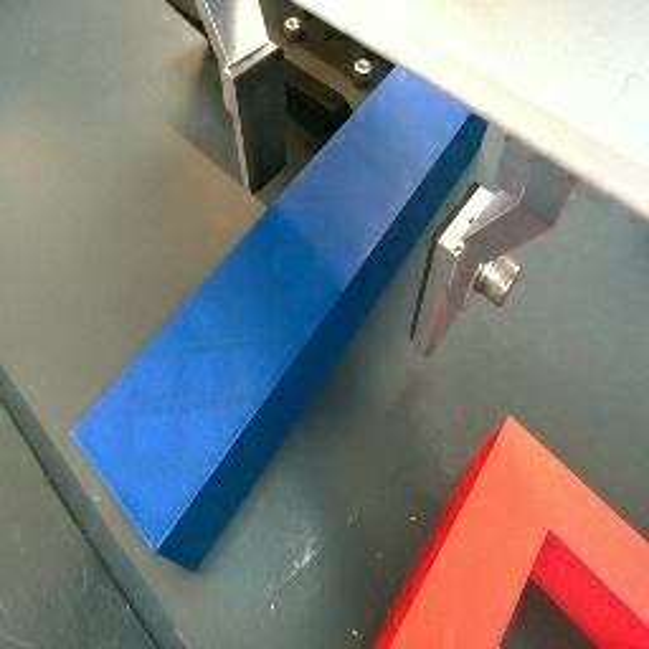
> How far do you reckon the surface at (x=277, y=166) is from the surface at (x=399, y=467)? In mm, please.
102
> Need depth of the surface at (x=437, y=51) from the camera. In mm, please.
63
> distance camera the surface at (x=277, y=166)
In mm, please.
166
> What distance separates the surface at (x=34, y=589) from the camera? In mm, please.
108
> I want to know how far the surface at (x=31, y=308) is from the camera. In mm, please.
166
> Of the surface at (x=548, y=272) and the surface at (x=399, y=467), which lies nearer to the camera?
surface at (x=399, y=467)
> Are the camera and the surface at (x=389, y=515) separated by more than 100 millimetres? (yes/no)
yes
